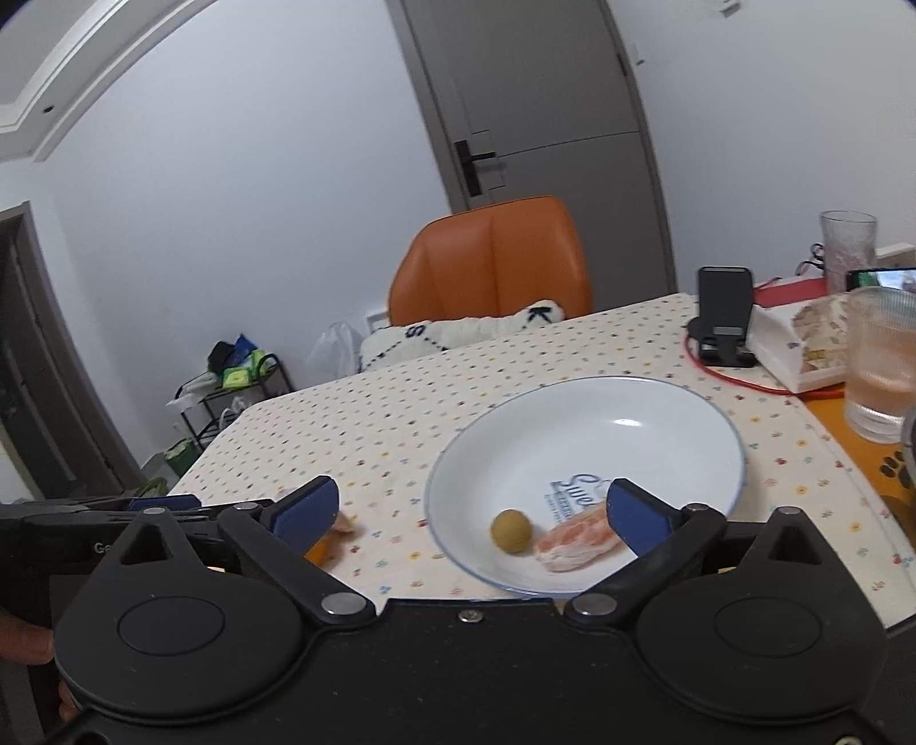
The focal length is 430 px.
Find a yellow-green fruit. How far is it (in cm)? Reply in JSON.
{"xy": [510, 529], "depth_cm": 24.4}
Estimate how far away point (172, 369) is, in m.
2.01
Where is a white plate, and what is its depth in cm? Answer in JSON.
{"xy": [545, 456], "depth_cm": 32.5}
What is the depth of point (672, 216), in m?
1.55
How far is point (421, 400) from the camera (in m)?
0.49
